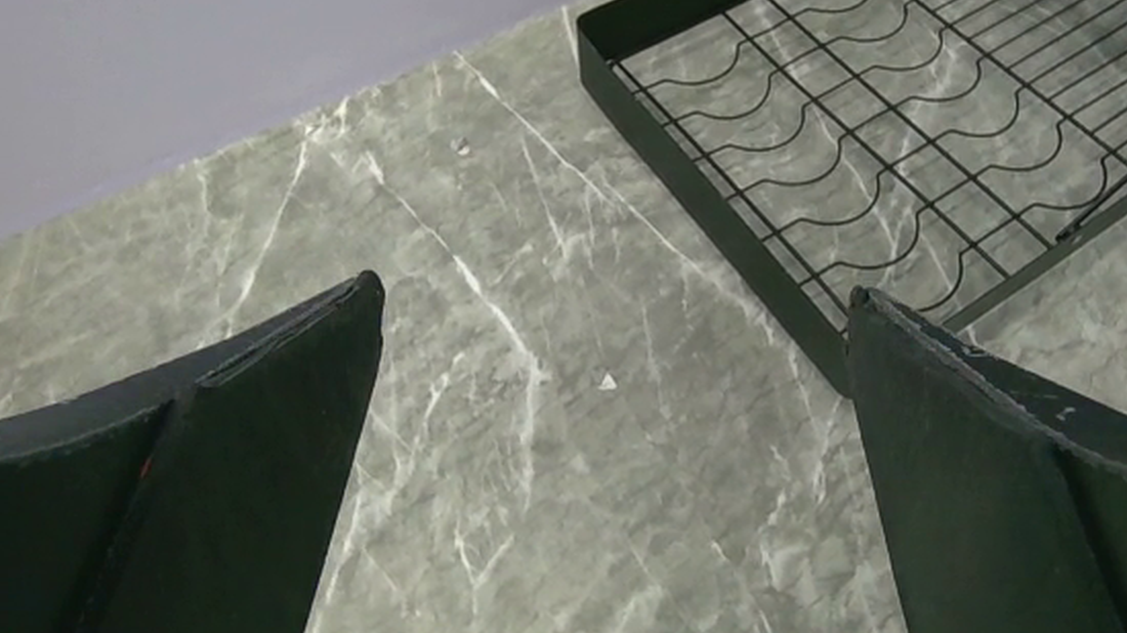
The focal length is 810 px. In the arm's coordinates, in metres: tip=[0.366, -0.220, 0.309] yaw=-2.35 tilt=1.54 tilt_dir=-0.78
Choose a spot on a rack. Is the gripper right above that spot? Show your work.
Rack: at (908, 97)
Going straight down, the gripper lands at: (639, 618)
Offset right in the picture ≈ 0.179 m
Offset up in the picture ≈ 0.316 m
Picture right, in the arm's axes = (cos(yaw), sin(yaw)) = (cos(-2.35), sin(-2.35)) = (-0.703, -0.711)
Picture up, in the arm's axes = (-sin(yaw), cos(yaw)) = (0.711, -0.703)
Move = offset right · picture right + offset up · picture up = 0.179 · (-0.703, -0.711) + 0.316 · (0.711, -0.703) = (0.099, -0.349) m
Goal = tip + move = (0.366, -0.220) + (0.099, -0.349) = (0.465, -0.569) m
Length of the move = √(0.099² + (-0.349)²) = 0.363 m
Lined up (within 0.02 m)? 0.363 ≥ 0.02, so no
